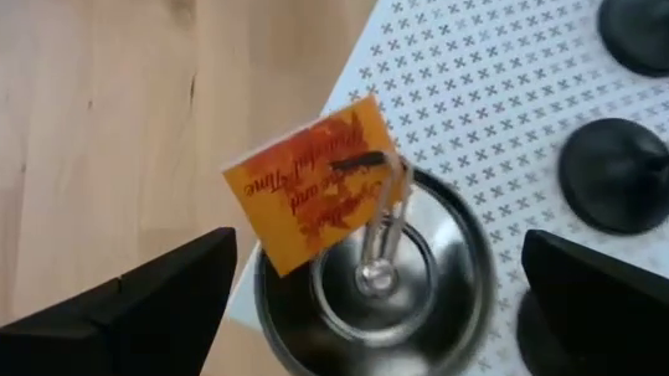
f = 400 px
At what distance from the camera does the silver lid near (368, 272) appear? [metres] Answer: 0.201m from the camera.
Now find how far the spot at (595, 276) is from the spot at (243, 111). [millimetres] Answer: Around 327mm.
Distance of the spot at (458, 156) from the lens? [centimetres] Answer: That's 22.5cm.
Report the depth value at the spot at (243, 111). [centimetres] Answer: It's about 36.4cm away.
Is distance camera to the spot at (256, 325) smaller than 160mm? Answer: No
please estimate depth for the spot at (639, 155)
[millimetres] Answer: Depth: 212mm.
